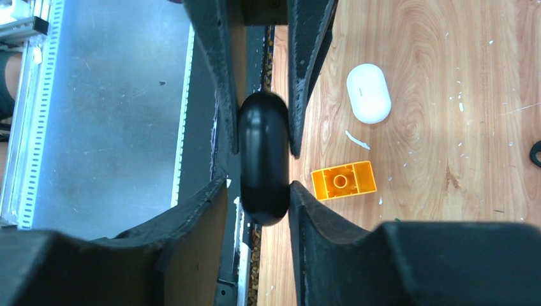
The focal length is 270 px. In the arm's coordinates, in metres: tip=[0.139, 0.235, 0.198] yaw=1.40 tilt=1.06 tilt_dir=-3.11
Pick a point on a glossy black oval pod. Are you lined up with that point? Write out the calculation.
Glossy black oval pod: at (263, 130)
Where the gripper would land, going straight down: (256, 184)
Gap right in the image: about 0.015 m
Gap up in the image: about 0.024 m
Image right, in the arm's axes = (cos(yaw), sin(yaw)) = (cos(1.40), sin(1.40)) = (0.170, 0.985)
Image up, in the arm's axes = (-sin(yaw), cos(yaw)) = (-0.985, 0.170)
Move = gap right * image right + gap up * image up = 0.015 * (0.170, 0.985) + 0.024 * (-0.985, 0.170) = (-0.021, 0.019) m
Target = tip + move = (0.139, 0.235) + (-0.021, 0.019) = (0.118, 0.254) m
Length of the move = sqrt((-0.021)^2 + 0.019^2) = 0.028 m
Lined up (within 0.02 m)? 0.028 >= 0.02, so no
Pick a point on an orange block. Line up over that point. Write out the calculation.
Orange block: at (342, 181)
Where the gripper would land, going straight down: (256, 184)
Gap right in the image: about 0.032 m
Gap up in the image: about 0.007 m
Image right, in the arm's axes = (cos(yaw), sin(yaw)) = (cos(1.40), sin(1.40)) = (0.170, 0.985)
Image up, in the arm's axes = (-sin(yaw), cos(yaw)) = (-0.985, 0.170)
Move = gap right * image right + gap up * image up = 0.032 * (0.170, 0.985) + 0.007 * (-0.985, 0.170) = (-0.001, 0.033) m
Target = tip + move = (0.139, 0.235) + (-0.001, 0.033) = (0.138, 0.268) m
Length of the move = sqrt((-0.001)^2 + 0.033^2) = 0.033 m
Lined up to begin with (within 0.02 m)? 0.033 >= 0.02, so no
